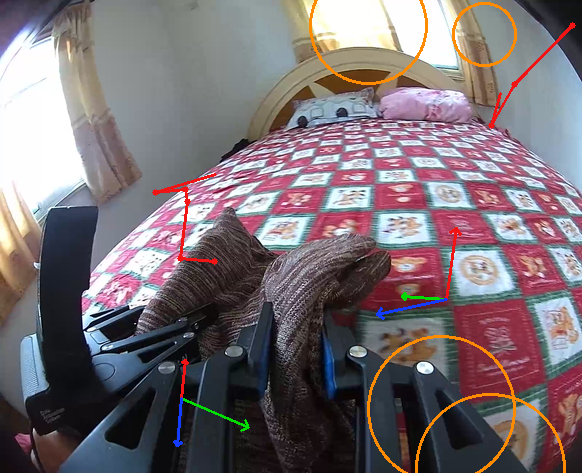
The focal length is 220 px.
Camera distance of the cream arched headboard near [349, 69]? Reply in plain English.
The estimated depth of the cream arched headboard near [349, 69] from the camera is 114.3cm.

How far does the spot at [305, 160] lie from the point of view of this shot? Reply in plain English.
In camera coordinates, the spot at [305, 160] has a depth of 66.0cm.

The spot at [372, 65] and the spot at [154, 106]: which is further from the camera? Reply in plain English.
Checking the spot at [372, 65] against the spot at [154, 106], the farther from the camera turns out to be the spot at [154, 106].

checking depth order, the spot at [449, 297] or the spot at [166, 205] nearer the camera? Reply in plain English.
Between the spot at [449, 297] and the spot at [166, 205], the one more in the foreground is the spot at [449, 297].

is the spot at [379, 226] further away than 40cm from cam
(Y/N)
N

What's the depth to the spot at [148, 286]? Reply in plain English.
In camera coordinates, the spot at [148, 286] has a depth of 32.8cm.

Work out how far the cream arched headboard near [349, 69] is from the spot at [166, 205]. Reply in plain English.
In the real scene, the cream arched headboard near [349, 69] and the spot at [166, 205] are separated by 145.9cm, point to point.

